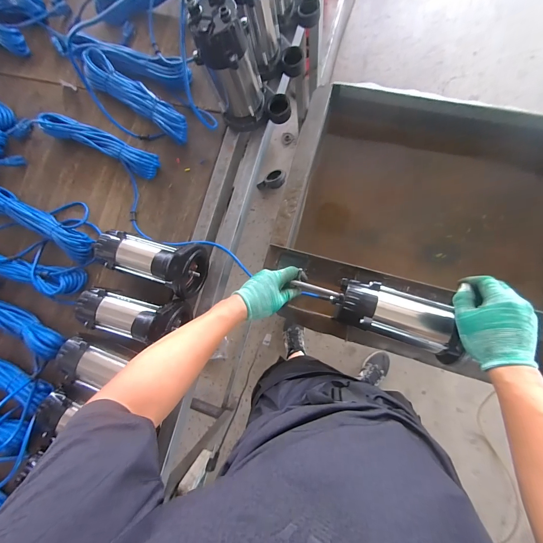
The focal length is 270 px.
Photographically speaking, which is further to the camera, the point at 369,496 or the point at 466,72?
the point at 466,72

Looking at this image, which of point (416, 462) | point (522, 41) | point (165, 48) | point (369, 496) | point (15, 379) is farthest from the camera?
point (522, 41)

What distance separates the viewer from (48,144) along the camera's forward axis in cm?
70.5

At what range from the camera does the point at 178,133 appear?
64.5 centimetres

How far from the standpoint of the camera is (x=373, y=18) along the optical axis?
147.4 centimetres

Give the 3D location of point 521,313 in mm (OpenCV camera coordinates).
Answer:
(332, 56, 355)

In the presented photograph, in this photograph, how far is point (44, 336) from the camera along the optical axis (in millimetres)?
633

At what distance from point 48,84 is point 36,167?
246mm

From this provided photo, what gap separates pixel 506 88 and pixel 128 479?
2076 millimetres

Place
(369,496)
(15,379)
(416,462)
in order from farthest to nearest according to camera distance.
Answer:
(15,379)
(416,462)
(369,496)

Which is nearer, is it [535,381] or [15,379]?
[535,381]

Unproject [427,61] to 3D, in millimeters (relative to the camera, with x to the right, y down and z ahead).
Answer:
(820, -1106, 1407)

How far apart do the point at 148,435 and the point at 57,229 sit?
1.958ft

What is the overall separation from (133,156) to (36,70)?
464mm

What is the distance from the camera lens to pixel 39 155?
2.393 ft

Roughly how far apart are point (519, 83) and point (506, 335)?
1.70 m

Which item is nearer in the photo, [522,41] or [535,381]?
[535,381]

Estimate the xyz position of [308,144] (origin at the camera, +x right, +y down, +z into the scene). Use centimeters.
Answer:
(9.0, -30.5, 64.0)

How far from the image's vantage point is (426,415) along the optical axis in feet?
4.12

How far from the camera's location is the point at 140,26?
27.73 inches

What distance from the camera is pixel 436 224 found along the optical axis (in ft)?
2.49

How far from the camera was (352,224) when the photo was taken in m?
0.85

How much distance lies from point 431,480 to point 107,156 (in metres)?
0.88
